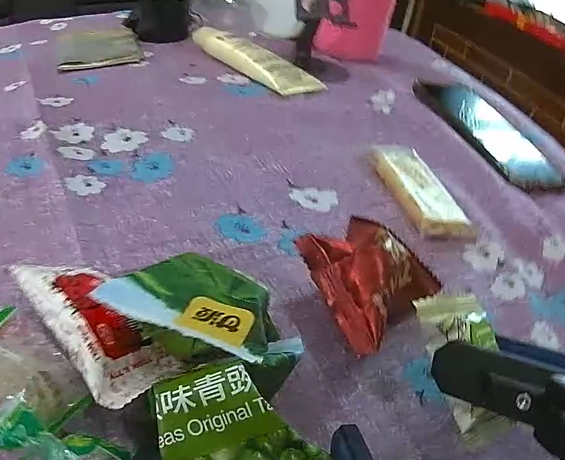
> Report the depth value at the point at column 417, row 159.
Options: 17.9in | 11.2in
11.2in
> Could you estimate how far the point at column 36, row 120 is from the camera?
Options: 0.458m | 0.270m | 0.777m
0.270m
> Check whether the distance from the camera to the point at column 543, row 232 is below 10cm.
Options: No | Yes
No
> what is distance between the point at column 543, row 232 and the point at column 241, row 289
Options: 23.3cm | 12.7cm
23.3cm
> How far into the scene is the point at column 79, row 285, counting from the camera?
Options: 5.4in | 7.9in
5.4in
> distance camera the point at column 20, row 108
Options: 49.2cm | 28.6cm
28.6cm
